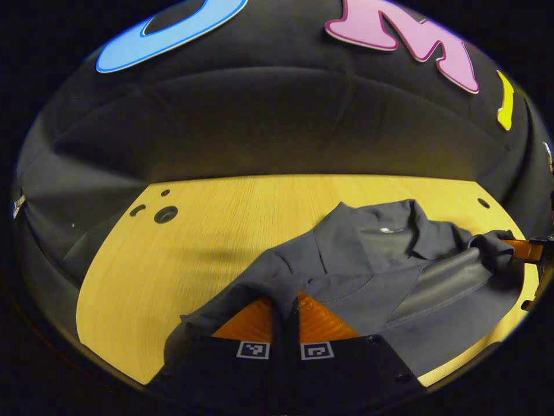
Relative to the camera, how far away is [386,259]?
20.6cm

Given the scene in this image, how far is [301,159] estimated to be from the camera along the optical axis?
35.9 centimetres

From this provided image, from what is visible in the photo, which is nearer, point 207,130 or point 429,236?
point 429,236

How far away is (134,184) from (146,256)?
0.959ft

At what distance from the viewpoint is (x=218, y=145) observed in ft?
1.06

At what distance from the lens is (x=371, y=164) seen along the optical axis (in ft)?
1.18

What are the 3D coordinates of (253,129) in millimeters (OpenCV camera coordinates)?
(-44, -156, 298)

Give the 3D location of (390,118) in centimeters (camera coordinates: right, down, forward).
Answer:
(20.6, -18.9, 25.5)

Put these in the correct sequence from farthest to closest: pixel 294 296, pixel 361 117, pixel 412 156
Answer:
pixel 412 156 > pixel 361 117 > pixel 294 296

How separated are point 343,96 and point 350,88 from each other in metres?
0.02

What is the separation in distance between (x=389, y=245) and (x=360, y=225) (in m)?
0.06

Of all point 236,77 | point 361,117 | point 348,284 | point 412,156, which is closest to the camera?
point 348,284

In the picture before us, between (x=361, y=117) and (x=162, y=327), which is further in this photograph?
(x=361, y=117)

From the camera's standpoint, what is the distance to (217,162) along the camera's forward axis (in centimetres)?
36.3

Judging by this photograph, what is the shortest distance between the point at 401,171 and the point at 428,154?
0.301 feet

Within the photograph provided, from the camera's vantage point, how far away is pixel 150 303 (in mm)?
172

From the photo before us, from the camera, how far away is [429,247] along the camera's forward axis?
205 mm

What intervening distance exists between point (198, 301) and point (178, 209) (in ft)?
0.71

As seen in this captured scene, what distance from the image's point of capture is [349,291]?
0.550ft

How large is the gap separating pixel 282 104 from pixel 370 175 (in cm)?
27.0

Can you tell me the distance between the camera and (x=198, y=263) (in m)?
0.23

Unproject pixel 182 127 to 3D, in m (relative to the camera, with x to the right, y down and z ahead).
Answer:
(-0.176, -0.168, 0.279)

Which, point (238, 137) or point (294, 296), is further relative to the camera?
point (238, 137)
